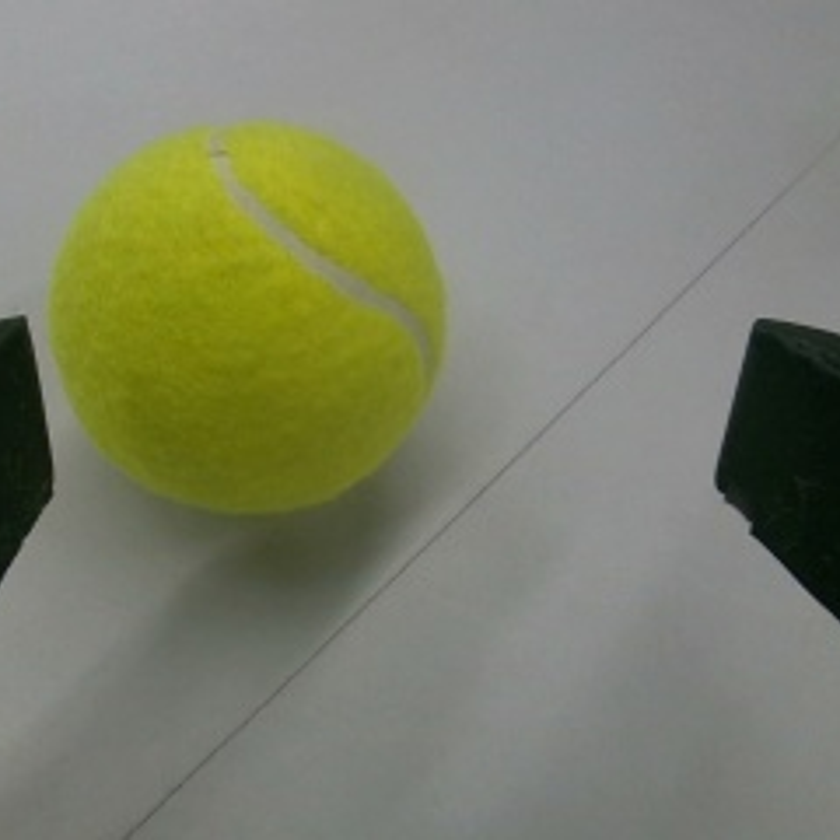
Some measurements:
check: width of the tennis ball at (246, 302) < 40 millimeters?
Nope

